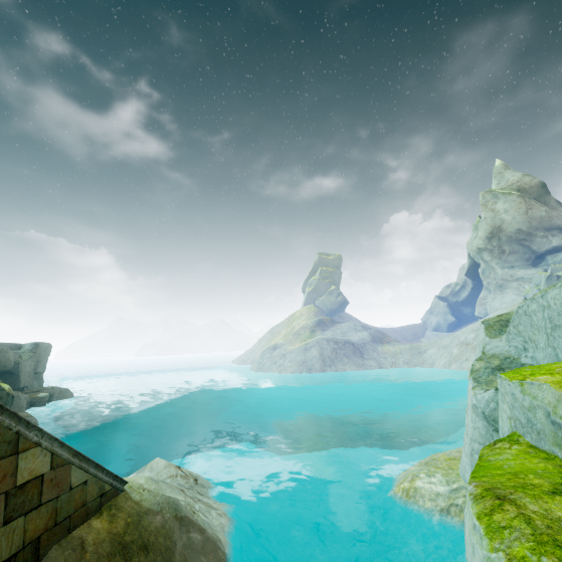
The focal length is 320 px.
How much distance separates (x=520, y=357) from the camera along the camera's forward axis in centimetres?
603

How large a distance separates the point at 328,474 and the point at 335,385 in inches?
1115

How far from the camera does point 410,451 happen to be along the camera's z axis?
12.3 metres

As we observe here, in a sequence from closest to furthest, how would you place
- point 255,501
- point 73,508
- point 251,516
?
1. point 73,508
2. point 251,516
3. point 255,501

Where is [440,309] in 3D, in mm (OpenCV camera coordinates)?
(33252, 6134, 65871)

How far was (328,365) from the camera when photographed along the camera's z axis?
41.8 metres

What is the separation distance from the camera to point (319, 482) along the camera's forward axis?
31.4 ft

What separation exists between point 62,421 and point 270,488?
61966 mm

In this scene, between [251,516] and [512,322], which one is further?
[251,516]

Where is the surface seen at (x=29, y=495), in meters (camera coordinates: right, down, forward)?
(-3.20, 2.75, 4.06)

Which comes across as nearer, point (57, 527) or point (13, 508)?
point (13, 508)

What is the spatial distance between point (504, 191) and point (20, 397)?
6593 centimetres

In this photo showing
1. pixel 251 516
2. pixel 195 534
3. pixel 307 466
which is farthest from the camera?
pixel 307 466

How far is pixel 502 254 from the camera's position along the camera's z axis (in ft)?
161

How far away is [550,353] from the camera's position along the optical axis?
5.37 m

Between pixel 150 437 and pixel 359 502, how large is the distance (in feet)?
126

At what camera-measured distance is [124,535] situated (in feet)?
16.2

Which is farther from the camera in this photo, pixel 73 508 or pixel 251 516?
pixel 251 516

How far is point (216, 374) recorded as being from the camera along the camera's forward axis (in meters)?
67.8

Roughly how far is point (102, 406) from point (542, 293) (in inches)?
2944

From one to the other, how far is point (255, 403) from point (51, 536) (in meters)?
34.5

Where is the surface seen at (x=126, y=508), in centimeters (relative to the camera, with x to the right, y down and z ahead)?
(-262, 389, 537)

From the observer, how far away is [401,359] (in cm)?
4270
